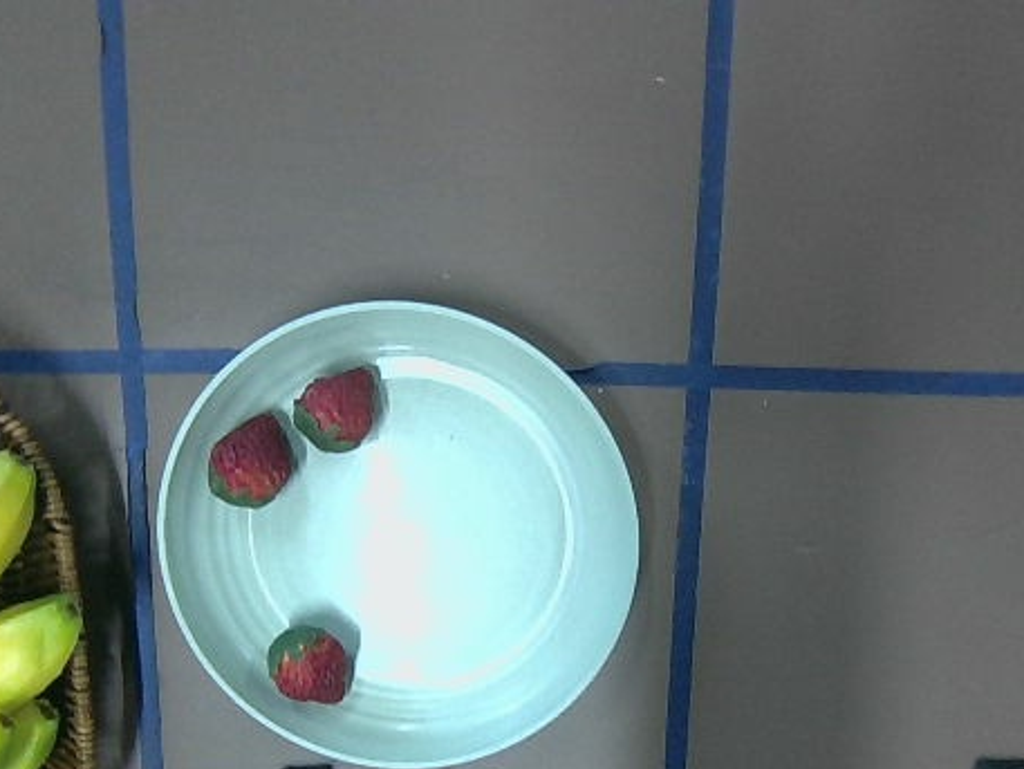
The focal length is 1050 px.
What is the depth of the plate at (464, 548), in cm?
43.1
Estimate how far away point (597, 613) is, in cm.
44.1
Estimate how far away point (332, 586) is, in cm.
45.2
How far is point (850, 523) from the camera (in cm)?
44.7
